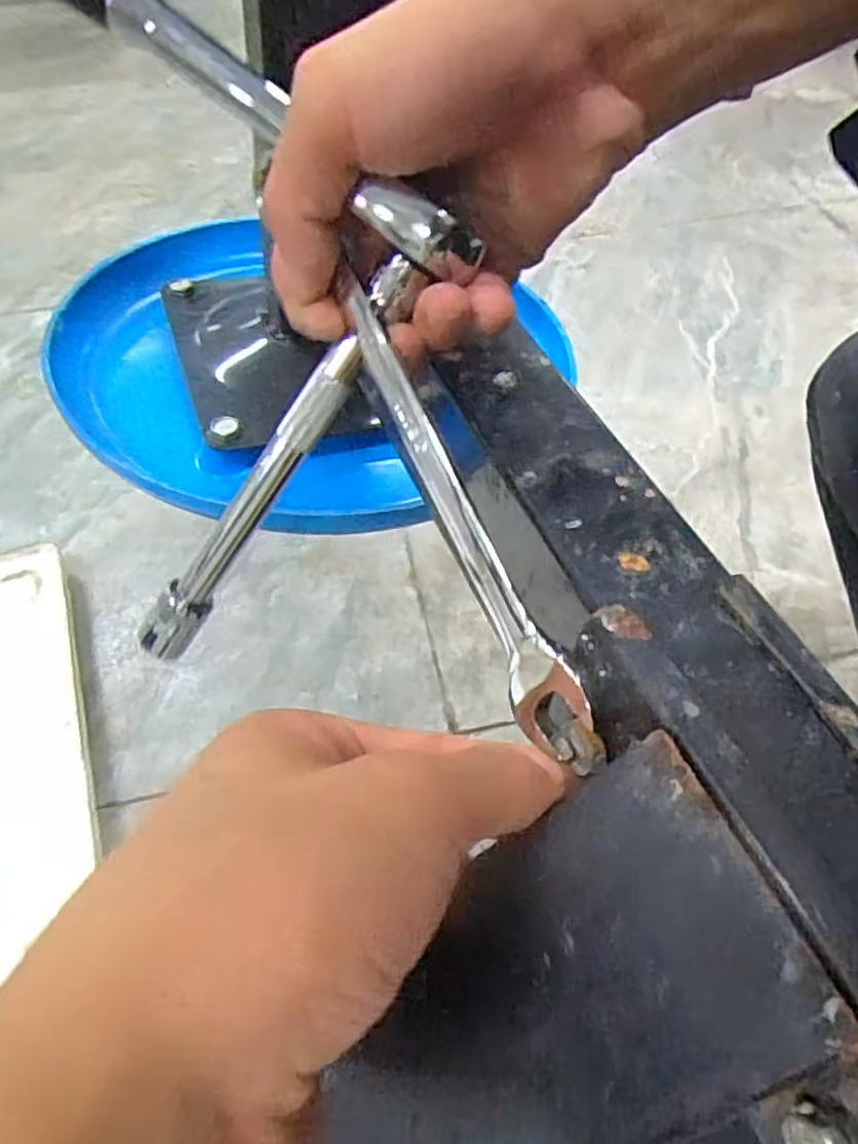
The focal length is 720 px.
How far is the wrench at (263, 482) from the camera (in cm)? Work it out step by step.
Edge pixels: (410, 266), (152, 655)
True size across the view ≈ 15.3 cm
Size in pixels = √((410 − 152)² + (655 − 266)²) = 467 px
Distance from the camera = focal length × true size / size in pixels = 720 × 15.3 / 467 = 23.6 cm
